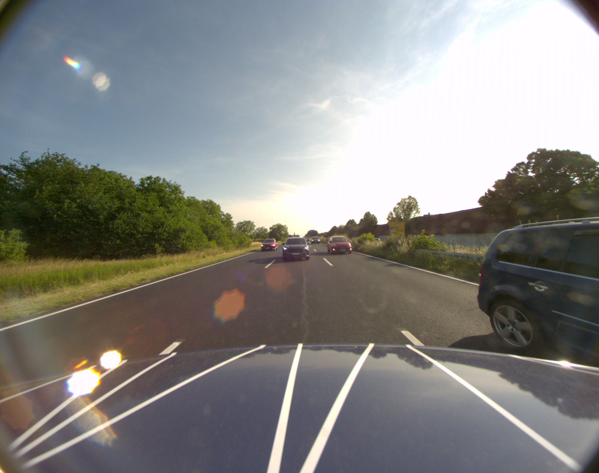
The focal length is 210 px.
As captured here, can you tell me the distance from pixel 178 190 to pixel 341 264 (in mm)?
29518

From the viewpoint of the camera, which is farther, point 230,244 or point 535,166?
point 230,244

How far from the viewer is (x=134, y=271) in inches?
521

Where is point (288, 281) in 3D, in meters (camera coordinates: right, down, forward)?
(-0.47, 1.63, 7.98)

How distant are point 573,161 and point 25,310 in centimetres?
3638

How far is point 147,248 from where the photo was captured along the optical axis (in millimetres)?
22417

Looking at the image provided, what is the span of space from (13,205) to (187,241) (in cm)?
1519

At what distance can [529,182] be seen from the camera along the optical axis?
67.2ft

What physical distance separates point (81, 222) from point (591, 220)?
47938 mm

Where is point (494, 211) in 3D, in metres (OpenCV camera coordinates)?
(21.79, -3.04, 23.65)

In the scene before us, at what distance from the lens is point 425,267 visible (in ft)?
14.8

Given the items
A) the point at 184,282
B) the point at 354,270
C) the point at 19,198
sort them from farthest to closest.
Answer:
the point at 19,198, the point at 354,270, the point at 184,282

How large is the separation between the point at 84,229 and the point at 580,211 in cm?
4889

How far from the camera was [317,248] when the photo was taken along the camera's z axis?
28444 millimetres

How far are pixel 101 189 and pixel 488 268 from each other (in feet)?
112

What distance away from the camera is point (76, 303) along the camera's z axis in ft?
19.0

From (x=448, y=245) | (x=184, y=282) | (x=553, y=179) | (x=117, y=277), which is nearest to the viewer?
(x=448, y=245)

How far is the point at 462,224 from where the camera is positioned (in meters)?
34.1

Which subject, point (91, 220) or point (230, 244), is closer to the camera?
point (91, 220)

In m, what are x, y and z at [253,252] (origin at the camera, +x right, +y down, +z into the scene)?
(-5.82, 1.64, 26.16)

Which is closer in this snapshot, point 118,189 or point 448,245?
point 448,245

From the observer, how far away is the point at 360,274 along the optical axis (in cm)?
891

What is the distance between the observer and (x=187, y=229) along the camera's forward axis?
996 inches
